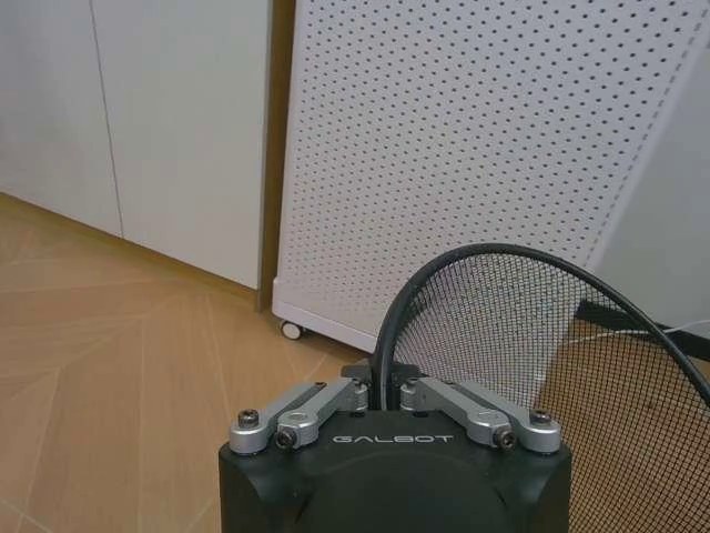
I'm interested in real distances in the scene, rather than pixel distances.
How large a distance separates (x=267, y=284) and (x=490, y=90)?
62.1 cm

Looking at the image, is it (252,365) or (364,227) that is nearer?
(364,227)

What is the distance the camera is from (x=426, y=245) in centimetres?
74.9

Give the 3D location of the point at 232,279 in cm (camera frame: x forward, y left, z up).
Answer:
(101.1, 28.5, -1.4)

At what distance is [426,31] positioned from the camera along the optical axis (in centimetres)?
60.8

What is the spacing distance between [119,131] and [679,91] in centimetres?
100.9

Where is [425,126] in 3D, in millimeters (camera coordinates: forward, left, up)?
(664, -106, 224)

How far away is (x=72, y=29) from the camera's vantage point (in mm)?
876

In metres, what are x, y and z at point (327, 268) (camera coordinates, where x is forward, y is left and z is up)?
(0.852, 0.054, 0.010)

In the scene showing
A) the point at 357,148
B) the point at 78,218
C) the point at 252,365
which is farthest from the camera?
the point at 78,218

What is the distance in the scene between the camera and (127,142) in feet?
3.13

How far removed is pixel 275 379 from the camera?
878 millimetres

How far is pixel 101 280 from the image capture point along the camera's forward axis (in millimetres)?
1074

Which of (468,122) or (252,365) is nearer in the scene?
(468,122)

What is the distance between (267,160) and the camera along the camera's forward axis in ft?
2.76

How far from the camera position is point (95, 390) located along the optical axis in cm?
79.2

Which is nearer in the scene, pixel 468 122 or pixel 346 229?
pixel 468 122

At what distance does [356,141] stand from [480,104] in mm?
203

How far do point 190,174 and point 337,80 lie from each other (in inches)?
16.22

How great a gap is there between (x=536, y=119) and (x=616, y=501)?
2.158 ft

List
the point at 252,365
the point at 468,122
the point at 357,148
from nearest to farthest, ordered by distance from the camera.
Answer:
the point at 468,122 → the point at 357,148 → the point at 252,365

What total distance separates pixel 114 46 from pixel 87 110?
0.18 meters

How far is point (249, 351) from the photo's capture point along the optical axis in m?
0.94
